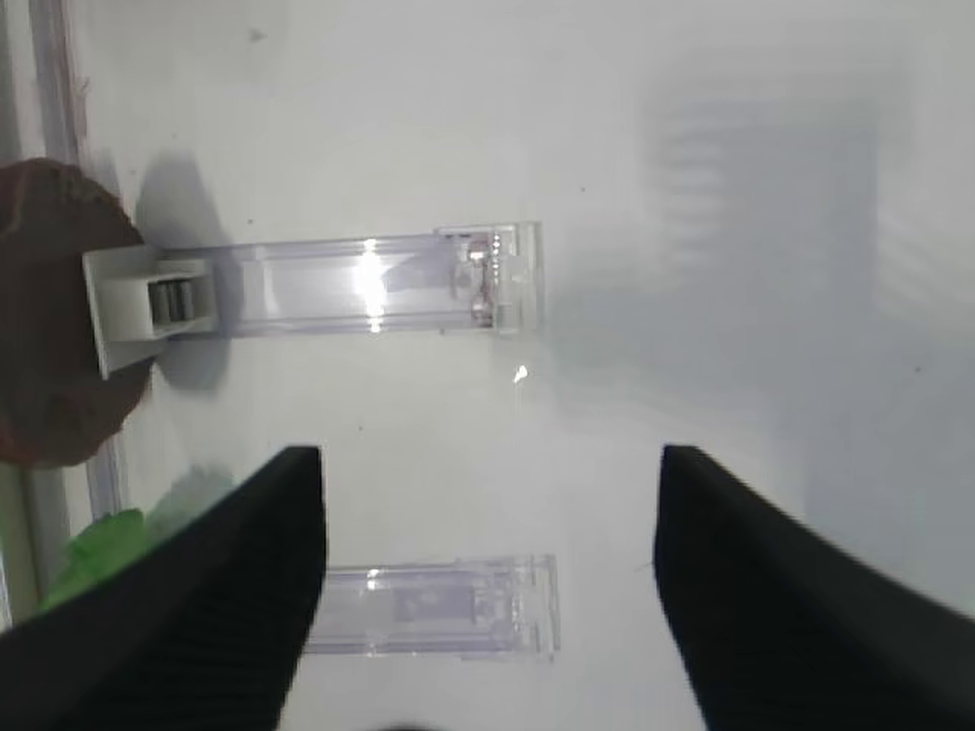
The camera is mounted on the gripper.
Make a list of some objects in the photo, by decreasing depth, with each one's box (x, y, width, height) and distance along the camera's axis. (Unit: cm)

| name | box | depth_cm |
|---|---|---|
| clear plastic rail | [308, 556, 251, 105] | 28.7 |
| clear plastic rail | [163, 224, 376, 114] | 26.5 |
| green plastic object | [40, 510, 111, 102] | 24.4 |
| white plastic bracket | [82, 245, 136, 134] | 23.3 |
| brown round object | [0, 160, 151, 306] | 21.6 |

